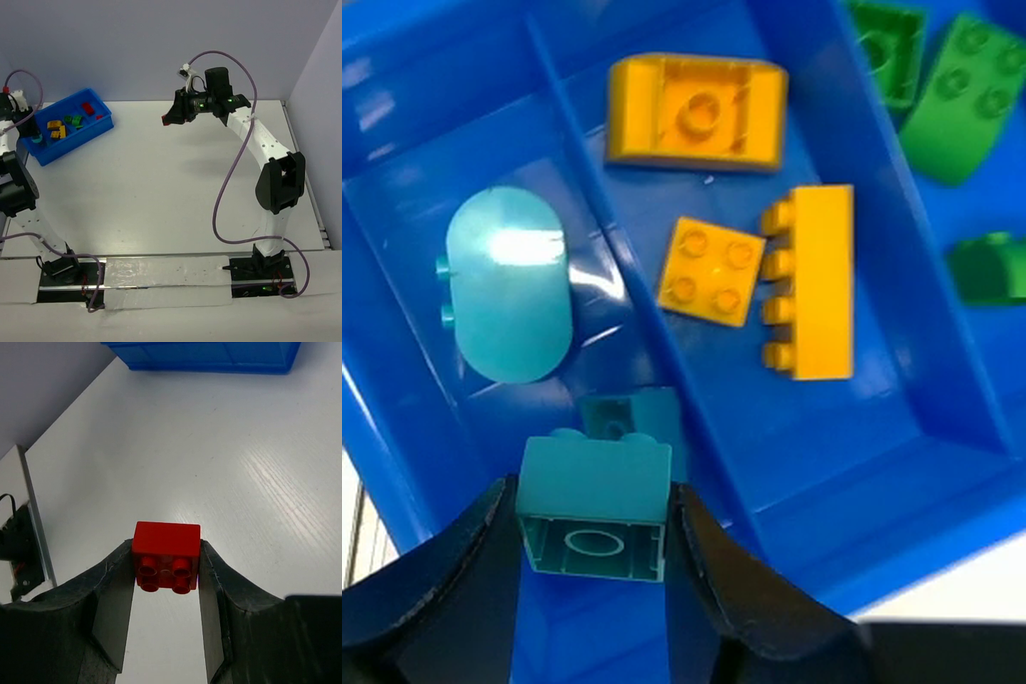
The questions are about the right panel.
Find: distance between gripper tips and the teal brick at (595, 509). Report lengths in centimetres. 1.6
